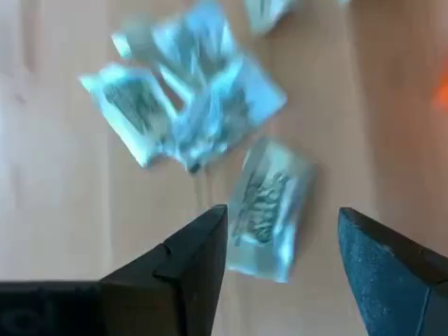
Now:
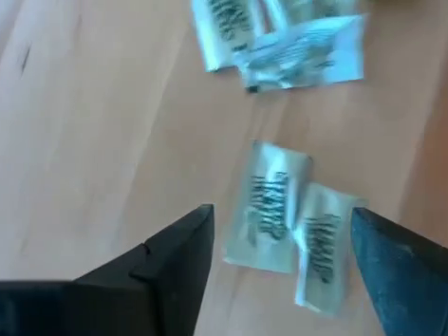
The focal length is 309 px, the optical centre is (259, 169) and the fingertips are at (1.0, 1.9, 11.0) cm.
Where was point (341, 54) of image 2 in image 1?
[255, 92]
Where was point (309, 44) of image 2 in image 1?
[220, 101]
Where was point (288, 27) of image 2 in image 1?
[195, 97]
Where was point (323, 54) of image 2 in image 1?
[239, 102]
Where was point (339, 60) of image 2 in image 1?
[256, 98]
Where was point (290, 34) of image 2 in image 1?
[200, 102]
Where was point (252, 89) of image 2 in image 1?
[193, 170]
